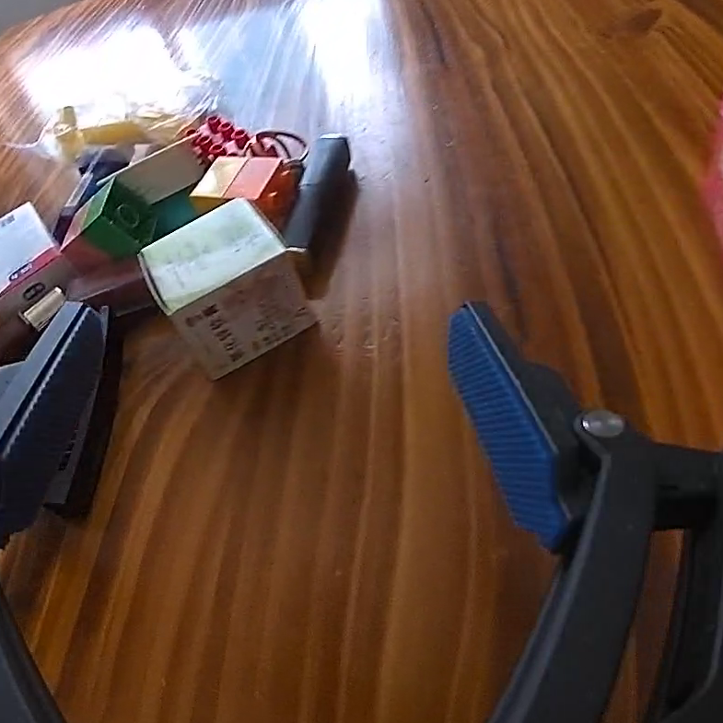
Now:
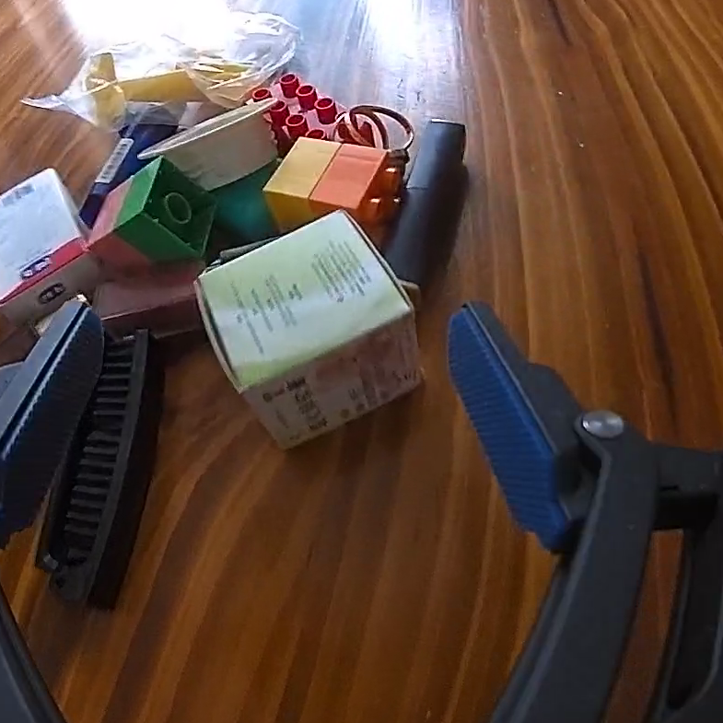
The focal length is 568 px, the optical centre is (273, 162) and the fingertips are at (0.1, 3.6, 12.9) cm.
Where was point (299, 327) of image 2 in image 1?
[208, 270]
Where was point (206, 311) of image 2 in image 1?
[146, 272]
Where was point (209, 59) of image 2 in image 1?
[149, 108]
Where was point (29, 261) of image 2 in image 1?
[15, 268]
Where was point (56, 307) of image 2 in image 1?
[37, 300]
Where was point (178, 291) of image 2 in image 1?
[131, 275]
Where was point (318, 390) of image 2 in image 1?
[228, 318]
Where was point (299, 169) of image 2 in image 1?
[216, 178]
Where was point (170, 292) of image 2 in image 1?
[125, 276]
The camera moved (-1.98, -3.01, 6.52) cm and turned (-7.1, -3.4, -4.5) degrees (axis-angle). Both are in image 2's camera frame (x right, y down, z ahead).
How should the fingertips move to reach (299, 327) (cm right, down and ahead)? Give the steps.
In image 1: (208, 270)
Lens distortion: small
Corrected for the turn = (208, 270) rotated by (7.1, 3.4, 4.5) degrees = (237, 194)
Disparity in y = 194 - 327 = -133 px
Pixels from centre = 194 - 162 = 32 px
Depth = (focal length * move down - pixels from centre * move ahead) / disparity = (568 * (-3.01) - 32 * 6.52) / (-133) = (-1709.68 - 208.64) / (-133) = -1918.32 / (-133) = 14.4 cm
Right of the camera = (x - centre x) * depth / focal length = (299 - 273) * 14.4 / 568 = 0.7 cm
Down from the camera = (y - centre y) * depth / focal length = (327 - 162) * 14.4 / 568 = 4.2 cm
From the fingertips = (right, down, depth) - fingertips = (0.7, 4.2, 14.4) - (0.1, 3.6, 12.9) = (0.6, 0.6, 1.5) cm
Would the fingertips close on that exact spot? maybe
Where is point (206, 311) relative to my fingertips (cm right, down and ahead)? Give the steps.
In image 1: (146, 272)
Lens distortion: small
Corrected for the turn = (146, 272) rotated by (7.1, 3.4, 4.5) degrees = (177, 191)
Disparity in y = 191 - 311 = -120 px
Pixels from centre = 191 - 162 = 29 px
Depth = (focal length * move down - pixels from centre * move ahead) / disparity = (568 * (-3.01) - 29 * 6.52) / (-120) = (-1709.68 - 189.08) / (-120) = -1898.76 / (-120) = 15.8 cm
Right of the camera: about -1.9 cm
Down from the camera: about 4.3 cm
From the fingertips = (right, down, depth) - fingertips = (-1.9, 4.3, 15.8) - (0.1, 3.6, 12.9) = (-2.0, 0.7, 2.9) cm
Would the fingertips close on that exact spot? no
